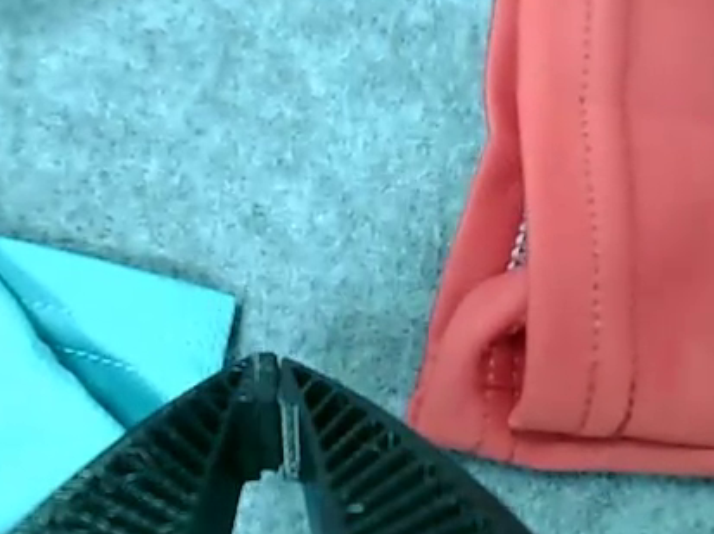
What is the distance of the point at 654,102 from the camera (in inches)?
5.37

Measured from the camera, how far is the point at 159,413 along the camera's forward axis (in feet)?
0.36

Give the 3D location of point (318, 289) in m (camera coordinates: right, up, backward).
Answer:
(-0.007, -0.004, -0.140)

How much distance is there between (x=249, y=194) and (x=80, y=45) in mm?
40

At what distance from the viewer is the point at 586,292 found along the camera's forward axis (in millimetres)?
133

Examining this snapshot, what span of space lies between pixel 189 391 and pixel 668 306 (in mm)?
80

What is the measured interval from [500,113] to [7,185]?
0.09 m

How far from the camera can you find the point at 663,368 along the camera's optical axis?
13.5cm

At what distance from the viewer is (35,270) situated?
0.13 metres

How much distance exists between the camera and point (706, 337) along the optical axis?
0.14m

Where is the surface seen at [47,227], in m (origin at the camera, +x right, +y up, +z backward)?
(-0.055, 0.007, -0.138)

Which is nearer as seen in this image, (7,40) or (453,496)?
(453,496)

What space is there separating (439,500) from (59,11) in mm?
105

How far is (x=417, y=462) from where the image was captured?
102 millimetres

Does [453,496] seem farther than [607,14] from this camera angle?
No

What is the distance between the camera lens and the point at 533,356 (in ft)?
0.43

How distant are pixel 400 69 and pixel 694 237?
2.26 inches

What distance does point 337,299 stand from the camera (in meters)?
0.14

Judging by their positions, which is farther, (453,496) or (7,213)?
(7,213)

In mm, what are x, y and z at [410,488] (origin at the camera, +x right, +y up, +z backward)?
(6, -27, -97)

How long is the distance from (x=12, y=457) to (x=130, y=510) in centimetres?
4.4
